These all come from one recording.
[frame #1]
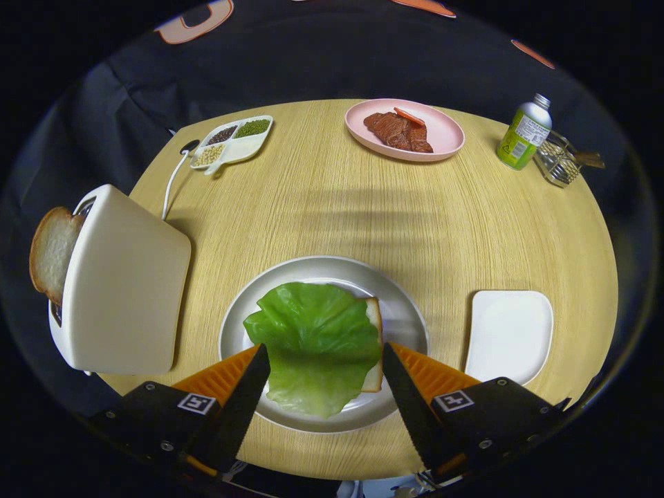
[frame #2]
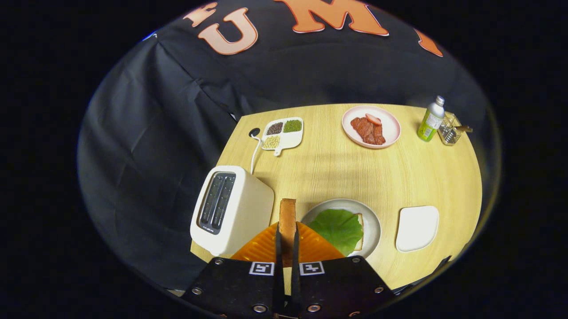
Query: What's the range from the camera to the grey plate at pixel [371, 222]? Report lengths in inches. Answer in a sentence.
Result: The grey plate at pixel [371, 222] sits about 11.3 inches away.
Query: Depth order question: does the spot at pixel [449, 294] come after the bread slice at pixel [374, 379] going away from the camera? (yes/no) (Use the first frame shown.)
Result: Yes
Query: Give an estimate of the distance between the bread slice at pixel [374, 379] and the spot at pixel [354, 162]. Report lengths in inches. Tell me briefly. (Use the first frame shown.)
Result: Roughly 13.1 inches in a straight line.
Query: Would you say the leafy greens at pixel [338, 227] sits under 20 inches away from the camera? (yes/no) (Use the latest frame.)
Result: Yes
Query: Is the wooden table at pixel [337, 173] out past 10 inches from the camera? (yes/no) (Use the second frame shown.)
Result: Yes
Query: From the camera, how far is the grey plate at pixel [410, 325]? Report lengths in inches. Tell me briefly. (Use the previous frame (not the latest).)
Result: Roughly 8.0 inches.
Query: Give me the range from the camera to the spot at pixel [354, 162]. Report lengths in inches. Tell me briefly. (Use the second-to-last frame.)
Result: Maybe 12.9 inches.
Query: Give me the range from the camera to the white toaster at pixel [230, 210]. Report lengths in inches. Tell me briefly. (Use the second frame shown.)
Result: Roughly 9.8 inches.
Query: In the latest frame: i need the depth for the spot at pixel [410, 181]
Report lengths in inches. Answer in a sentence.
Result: Its depth is about 12.1 inches.
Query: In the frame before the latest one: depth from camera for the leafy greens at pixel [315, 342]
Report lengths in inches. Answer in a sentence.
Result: It's roughly 7.4 inches from the lens.
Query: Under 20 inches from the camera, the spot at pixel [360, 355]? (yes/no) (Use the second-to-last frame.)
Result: Yes
